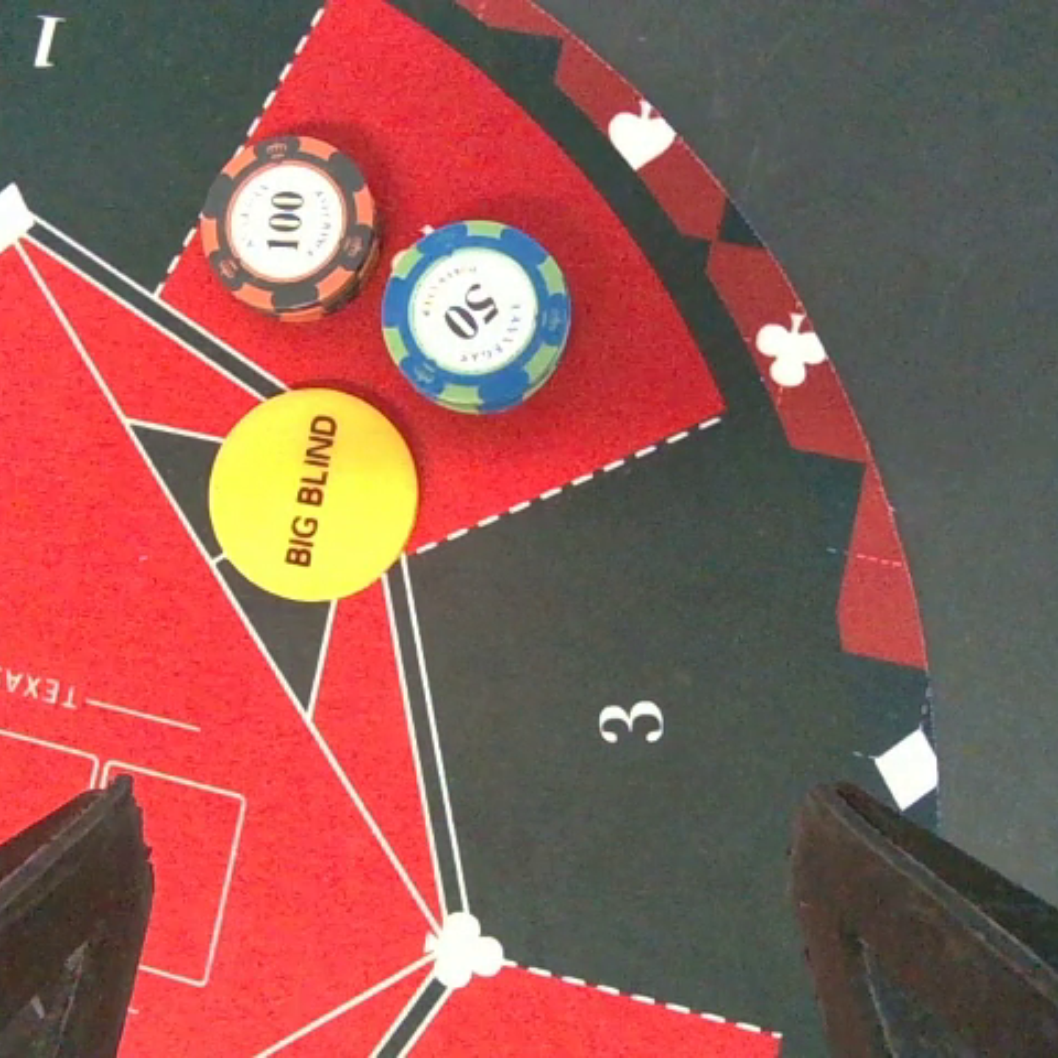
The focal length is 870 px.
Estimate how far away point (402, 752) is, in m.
0.195
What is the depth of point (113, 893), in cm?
8.7
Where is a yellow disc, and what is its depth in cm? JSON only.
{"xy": [311, 497], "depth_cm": 19.5}
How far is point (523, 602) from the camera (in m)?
0.193
